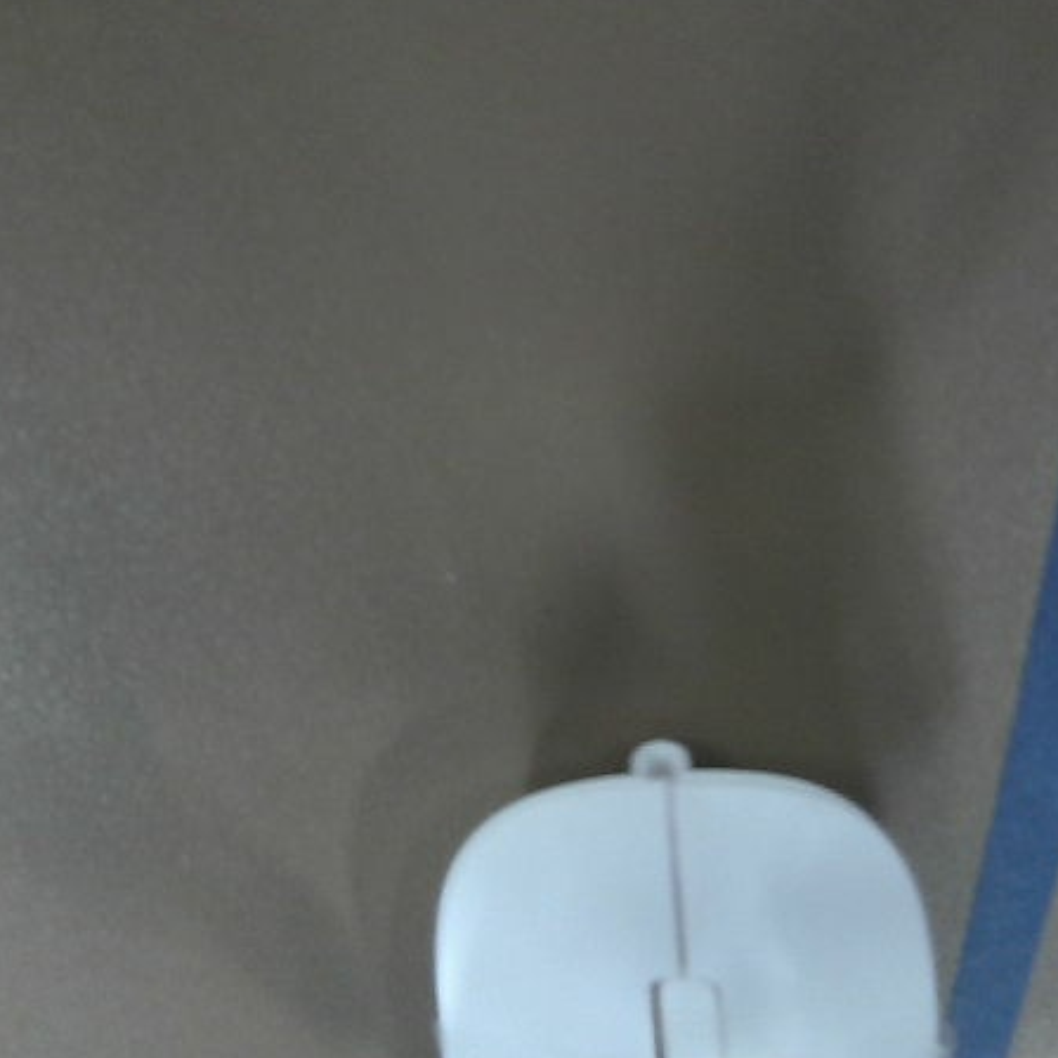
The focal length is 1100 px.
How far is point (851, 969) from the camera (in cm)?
12.7
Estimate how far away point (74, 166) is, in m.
0.09
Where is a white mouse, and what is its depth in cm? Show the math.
Location: (676, 941)
Endpoints: (438, 930), (926, 930)
Size in pixels = 926 - 438 = 488 px
Actual size ~ 5.7 cm
Distance = focal length * actual size / size in pixels = 1100 * 5.7 / 488 = 12.8 cm
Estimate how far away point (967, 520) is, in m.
0.11
